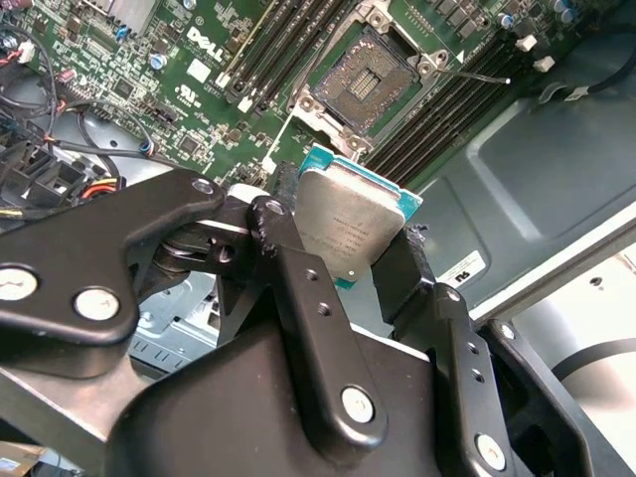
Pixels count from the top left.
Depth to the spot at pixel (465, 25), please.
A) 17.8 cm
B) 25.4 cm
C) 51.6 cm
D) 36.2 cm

B)

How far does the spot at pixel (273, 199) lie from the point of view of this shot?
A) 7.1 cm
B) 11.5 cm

B)

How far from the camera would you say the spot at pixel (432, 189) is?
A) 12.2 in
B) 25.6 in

A)

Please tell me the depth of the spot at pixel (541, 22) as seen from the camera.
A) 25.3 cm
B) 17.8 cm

A)

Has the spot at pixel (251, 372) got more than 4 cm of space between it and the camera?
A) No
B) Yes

B)

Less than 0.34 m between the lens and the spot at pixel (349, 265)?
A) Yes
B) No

A)

